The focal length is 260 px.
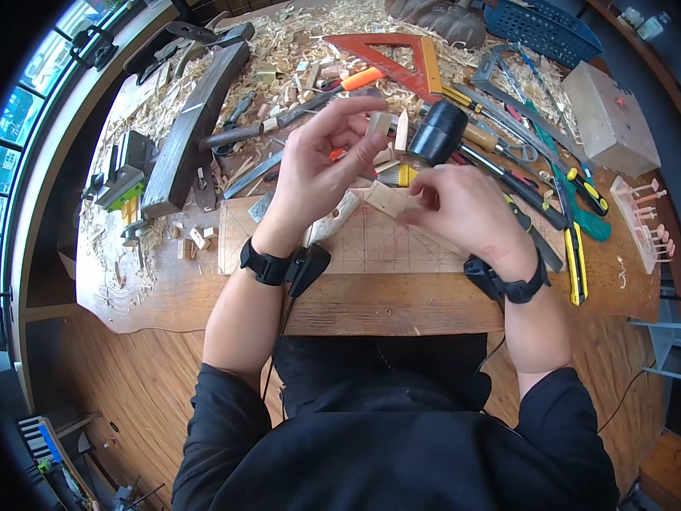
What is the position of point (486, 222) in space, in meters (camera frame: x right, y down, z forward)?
(0.138, -0.033, 0.221)

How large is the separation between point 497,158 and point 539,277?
216 mm

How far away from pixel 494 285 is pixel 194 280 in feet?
1.463

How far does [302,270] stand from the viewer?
0.300 metres

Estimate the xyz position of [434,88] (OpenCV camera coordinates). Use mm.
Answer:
(132, -257, 317)

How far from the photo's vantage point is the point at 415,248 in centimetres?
33.0

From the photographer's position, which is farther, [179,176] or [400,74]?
[400,74]

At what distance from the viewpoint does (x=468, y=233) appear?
0.232m

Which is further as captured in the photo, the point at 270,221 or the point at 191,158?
the point at 191,158

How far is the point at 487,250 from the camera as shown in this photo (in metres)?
0.224

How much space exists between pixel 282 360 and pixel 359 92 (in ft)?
1.878

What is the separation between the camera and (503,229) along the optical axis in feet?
0.704

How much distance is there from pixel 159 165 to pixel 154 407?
6.307ft

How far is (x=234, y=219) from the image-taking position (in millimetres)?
371

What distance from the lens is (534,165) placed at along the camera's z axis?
12.75 inches

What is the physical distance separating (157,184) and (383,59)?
0.384 m

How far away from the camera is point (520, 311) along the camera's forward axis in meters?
0.246

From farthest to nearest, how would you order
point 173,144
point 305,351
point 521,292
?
1. point 305,351
2. point 173,144
3. point 521,292

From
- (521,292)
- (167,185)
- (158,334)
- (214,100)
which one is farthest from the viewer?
(158,334)

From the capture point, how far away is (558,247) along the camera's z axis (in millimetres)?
299

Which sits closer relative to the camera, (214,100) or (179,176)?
(179,176)

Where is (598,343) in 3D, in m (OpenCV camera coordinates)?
(1.577, 0.523, 0.934)

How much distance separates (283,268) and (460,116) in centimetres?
29.1
